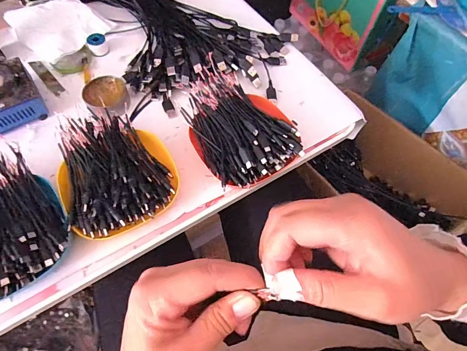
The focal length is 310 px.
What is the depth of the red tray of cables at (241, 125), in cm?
43.4
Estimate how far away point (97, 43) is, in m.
0.523
